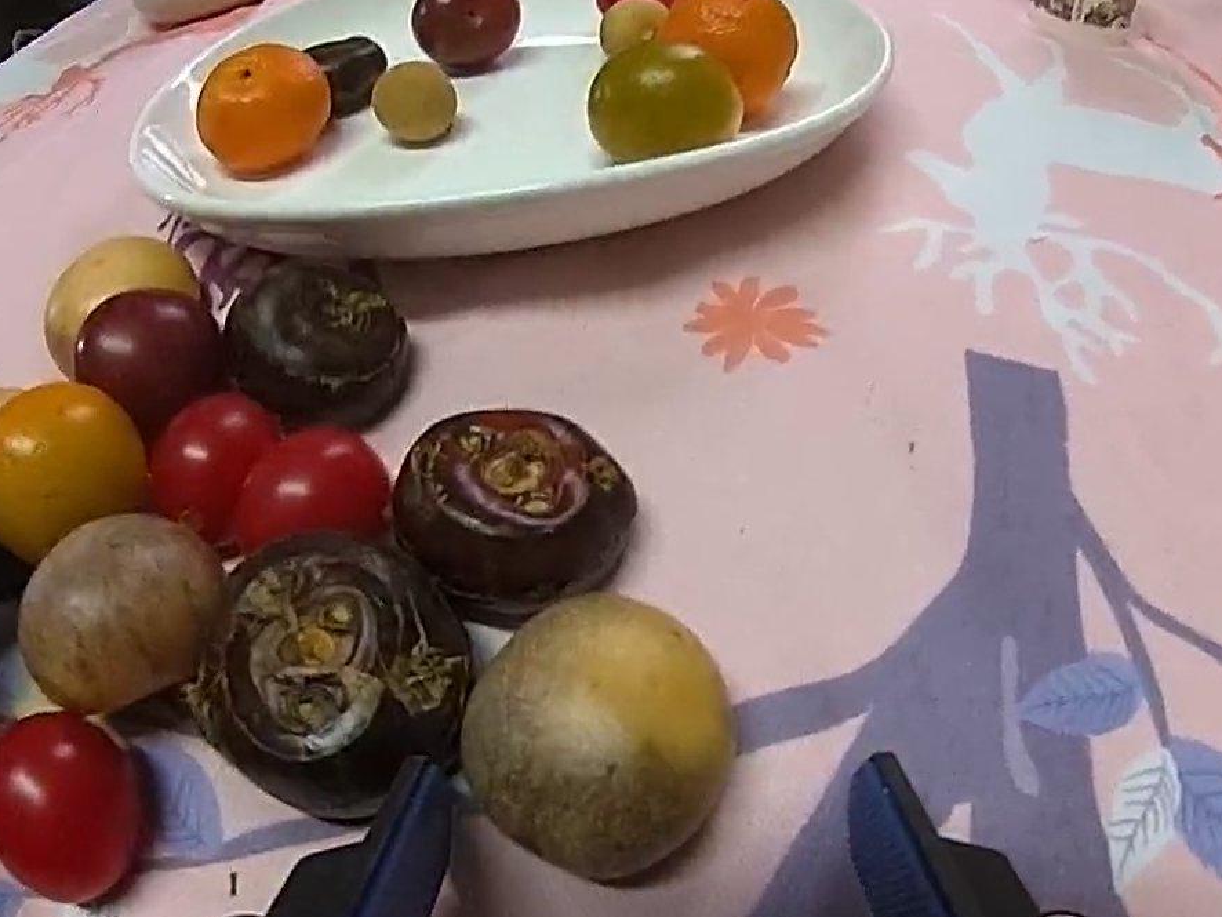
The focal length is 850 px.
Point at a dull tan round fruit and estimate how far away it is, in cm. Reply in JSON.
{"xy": [599, 726], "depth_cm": 11.1}
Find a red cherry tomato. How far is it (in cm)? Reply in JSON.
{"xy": [55, 793], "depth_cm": 10.6}
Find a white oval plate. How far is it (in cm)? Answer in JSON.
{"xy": [461, 208], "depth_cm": 16.9}
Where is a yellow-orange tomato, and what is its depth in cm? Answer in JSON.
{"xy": [62, 451], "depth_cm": 12.5}
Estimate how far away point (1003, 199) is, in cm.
22.6
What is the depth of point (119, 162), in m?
0.27
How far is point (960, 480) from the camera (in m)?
0.17
